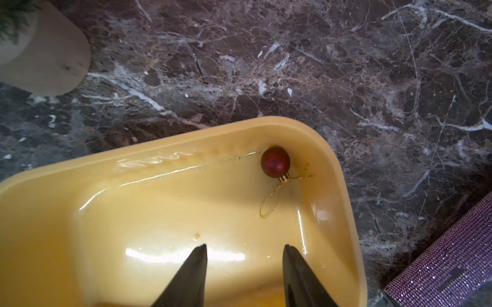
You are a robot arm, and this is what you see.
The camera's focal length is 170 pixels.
The distance between the lens and the dark-red ball at pixel column 275, row 159 is 157 millimetres.
Measured point to point, the yellow tray at pixel column 106, row 218 and the dark-red ball at pixel column 275, row 159 are 168 millimetres apart.
The dark-red ball at pixel column 275, row 159 is roughly 27 millimetres across.
